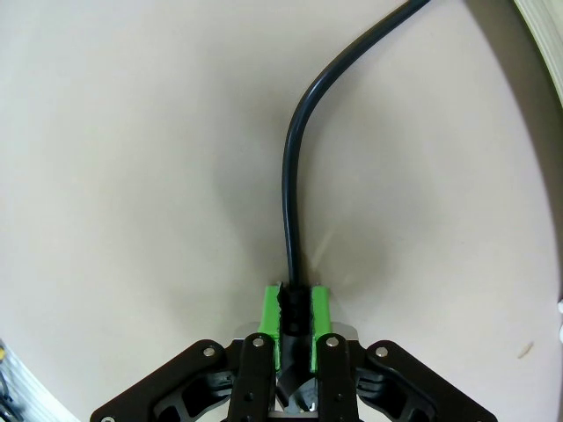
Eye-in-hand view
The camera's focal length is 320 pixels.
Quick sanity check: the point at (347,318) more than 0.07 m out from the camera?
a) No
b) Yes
b
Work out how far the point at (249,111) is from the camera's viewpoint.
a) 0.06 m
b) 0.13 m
b
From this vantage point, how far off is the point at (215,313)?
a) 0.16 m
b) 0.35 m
a
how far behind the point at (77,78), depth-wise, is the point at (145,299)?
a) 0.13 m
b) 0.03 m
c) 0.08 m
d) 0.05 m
b
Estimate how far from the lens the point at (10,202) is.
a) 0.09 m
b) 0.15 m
b
